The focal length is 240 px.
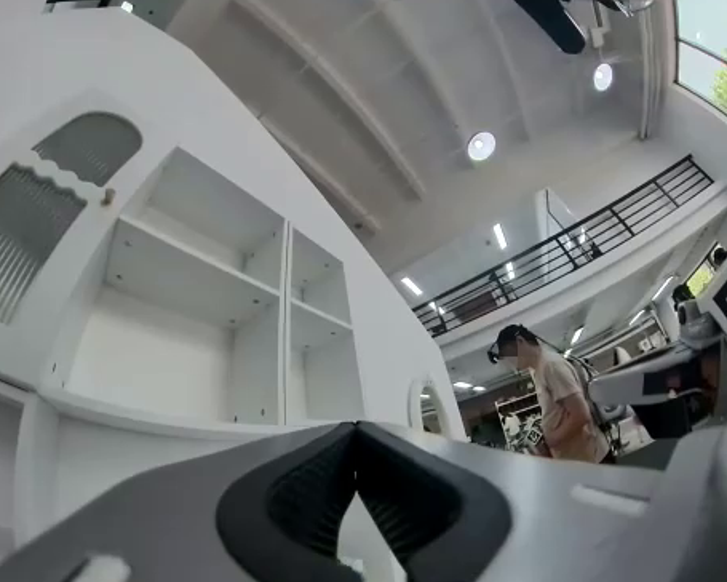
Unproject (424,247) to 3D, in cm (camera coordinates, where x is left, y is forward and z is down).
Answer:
(-147.6, 577.3, -108.0)

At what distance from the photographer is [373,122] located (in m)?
4.389

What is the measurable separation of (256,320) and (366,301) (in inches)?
40.63

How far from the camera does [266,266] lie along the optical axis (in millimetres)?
698

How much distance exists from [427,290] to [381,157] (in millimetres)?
3273

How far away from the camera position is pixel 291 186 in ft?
4.852

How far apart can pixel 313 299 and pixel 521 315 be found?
414.7cm

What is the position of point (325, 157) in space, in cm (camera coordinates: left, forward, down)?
(80.6, 483.0, -288.0)

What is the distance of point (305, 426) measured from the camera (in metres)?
0.448

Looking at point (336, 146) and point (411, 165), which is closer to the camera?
point (336, 146)

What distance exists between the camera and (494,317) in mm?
4077

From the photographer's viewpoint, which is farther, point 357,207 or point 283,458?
point 357,207

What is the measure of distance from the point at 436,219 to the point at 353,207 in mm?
2044

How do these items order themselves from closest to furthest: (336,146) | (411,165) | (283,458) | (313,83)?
(283,458) → (313,83) → (336,146) → (411,165)

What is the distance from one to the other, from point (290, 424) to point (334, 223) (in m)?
1.571

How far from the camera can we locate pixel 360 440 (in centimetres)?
9.5

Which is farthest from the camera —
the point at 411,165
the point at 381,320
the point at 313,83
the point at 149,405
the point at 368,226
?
the point at 368,226

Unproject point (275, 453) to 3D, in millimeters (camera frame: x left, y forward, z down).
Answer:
(31, 72, 58)

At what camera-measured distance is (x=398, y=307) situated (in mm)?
2099

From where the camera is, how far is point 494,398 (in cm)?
558.2

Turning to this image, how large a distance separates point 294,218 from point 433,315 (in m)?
4.335

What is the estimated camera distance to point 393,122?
14.773 feet

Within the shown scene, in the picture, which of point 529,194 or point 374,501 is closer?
point 374,501
